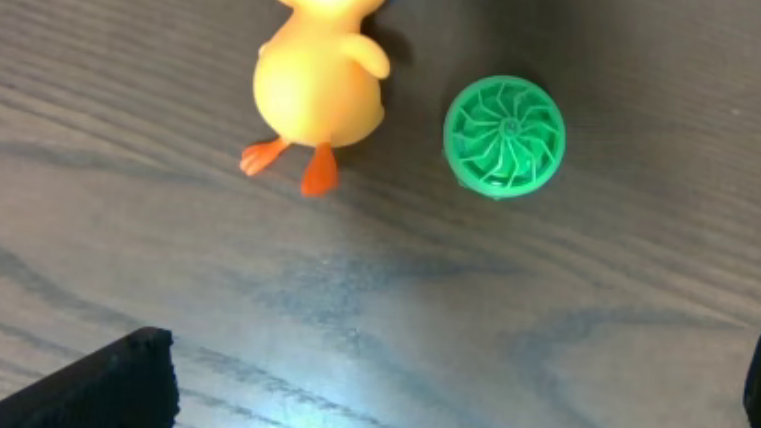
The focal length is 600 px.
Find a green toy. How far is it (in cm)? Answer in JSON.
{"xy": [505, 122], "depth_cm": 24.9}
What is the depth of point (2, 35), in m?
0.265
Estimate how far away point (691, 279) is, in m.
0.275
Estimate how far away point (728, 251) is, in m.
0.279
